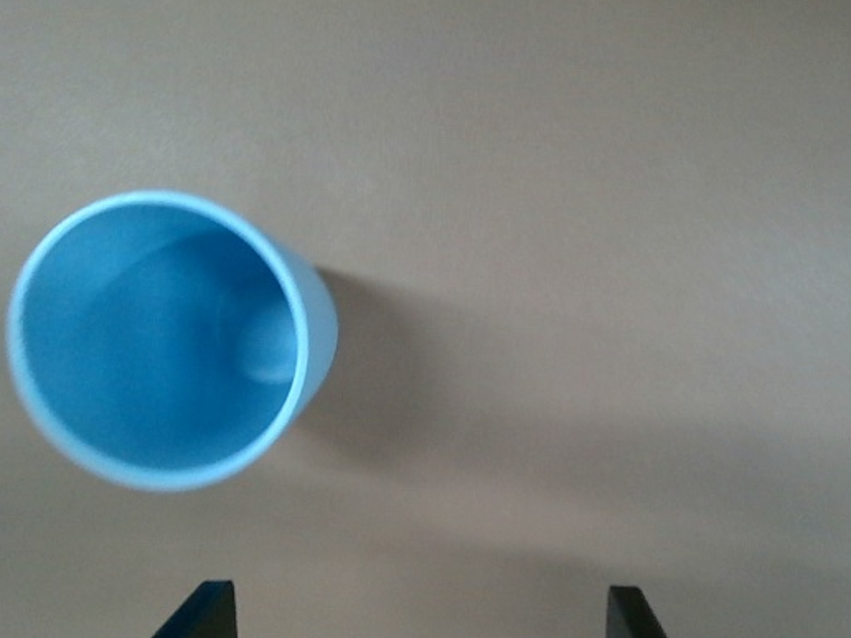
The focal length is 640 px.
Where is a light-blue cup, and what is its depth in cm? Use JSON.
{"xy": [173, 337], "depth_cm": 23.8}
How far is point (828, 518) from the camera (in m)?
0.281
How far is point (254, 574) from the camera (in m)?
0.283
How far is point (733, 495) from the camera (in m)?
0.279
